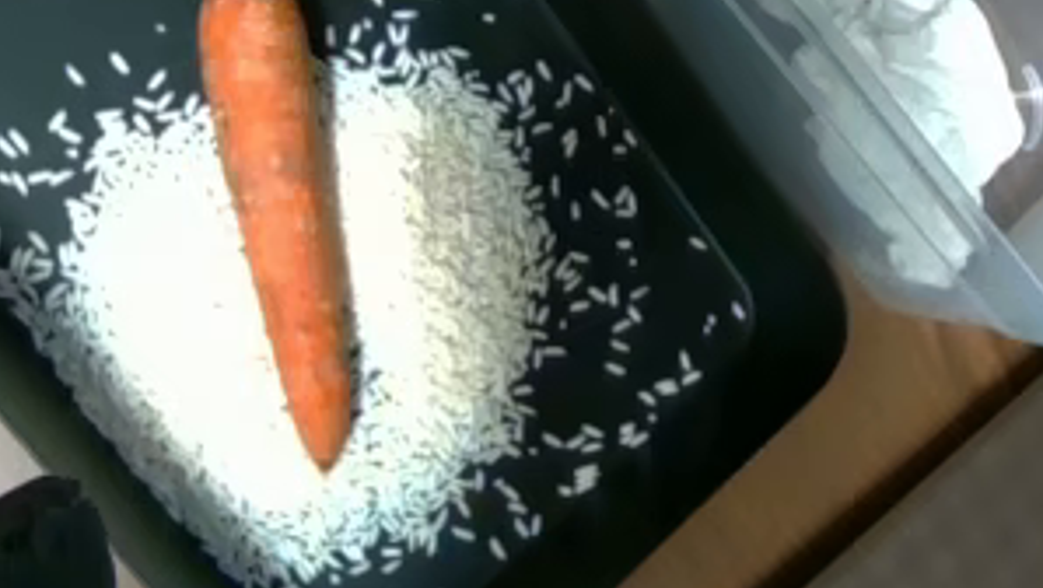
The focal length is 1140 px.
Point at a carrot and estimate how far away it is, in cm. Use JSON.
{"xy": [253, 22], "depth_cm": 28.8}
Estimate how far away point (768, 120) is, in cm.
33.1
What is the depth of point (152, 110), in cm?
30.3
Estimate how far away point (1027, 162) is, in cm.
40.2
